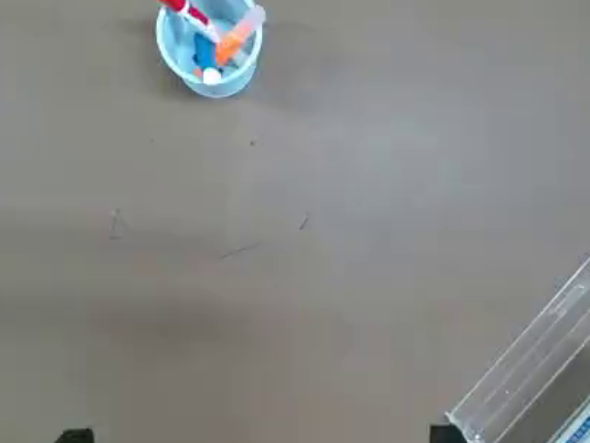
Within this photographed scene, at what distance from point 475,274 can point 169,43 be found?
389 mm

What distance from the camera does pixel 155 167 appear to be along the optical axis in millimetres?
591

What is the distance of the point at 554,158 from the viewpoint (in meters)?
0.609

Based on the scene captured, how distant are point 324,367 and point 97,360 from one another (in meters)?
0.242

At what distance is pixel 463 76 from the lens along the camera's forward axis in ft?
1.967

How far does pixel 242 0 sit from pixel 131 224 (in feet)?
0.828

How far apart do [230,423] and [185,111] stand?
0.336 meters

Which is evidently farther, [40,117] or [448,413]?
[448,413]

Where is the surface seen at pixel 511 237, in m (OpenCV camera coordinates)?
(0.235, 0.018, 0.612)

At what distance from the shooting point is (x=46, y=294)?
59.3 centimetres

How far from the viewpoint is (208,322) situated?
603 millimetres

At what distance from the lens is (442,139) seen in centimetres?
60.2

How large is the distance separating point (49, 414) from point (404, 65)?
530 millimetres

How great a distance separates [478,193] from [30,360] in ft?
1.669

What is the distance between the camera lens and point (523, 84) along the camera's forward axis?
60.3 cm

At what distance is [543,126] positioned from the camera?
0.606 metres

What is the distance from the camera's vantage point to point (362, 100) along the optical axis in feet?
1.957

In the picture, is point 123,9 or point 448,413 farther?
point 448,413

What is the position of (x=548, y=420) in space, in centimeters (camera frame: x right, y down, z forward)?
(28.2, 22.2, 62.1)

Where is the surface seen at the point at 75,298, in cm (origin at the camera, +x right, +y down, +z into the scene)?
(-23.1, 8.2, 59.4)
